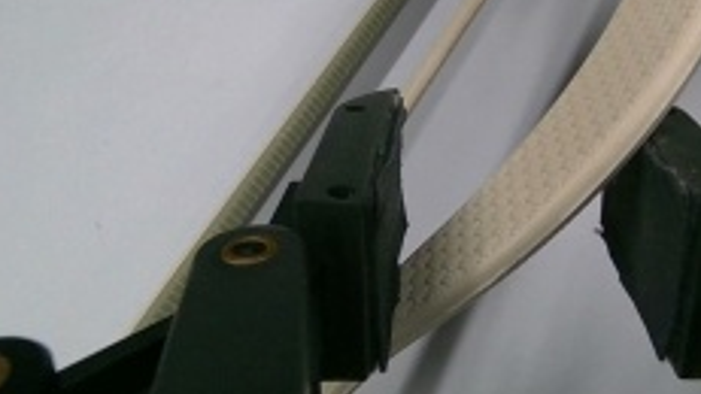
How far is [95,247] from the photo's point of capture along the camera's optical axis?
0.186 metres

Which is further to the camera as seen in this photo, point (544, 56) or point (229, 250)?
point (544, 56)

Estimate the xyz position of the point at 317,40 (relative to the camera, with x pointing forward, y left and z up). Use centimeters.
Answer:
(20.6, 1.0, 4.9)

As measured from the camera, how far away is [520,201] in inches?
3.26

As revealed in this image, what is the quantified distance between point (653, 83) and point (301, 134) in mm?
123

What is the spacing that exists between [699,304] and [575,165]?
2.2cm

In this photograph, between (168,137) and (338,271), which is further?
(168,137)

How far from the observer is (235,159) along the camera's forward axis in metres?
0.190

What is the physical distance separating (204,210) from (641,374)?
0.381ft

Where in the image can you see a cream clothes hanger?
(608, 89)

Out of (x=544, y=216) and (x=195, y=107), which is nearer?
(x=544, y=216)

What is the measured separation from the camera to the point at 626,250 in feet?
0.290

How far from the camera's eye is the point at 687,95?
6.56 inches

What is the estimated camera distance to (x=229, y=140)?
0.194 m

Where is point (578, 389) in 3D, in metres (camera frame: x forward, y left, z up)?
(0.138, -0.049, -0.041)

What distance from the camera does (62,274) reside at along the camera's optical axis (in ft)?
0.602

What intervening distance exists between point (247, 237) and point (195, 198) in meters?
0.111

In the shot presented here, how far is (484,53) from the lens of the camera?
18.9 cm
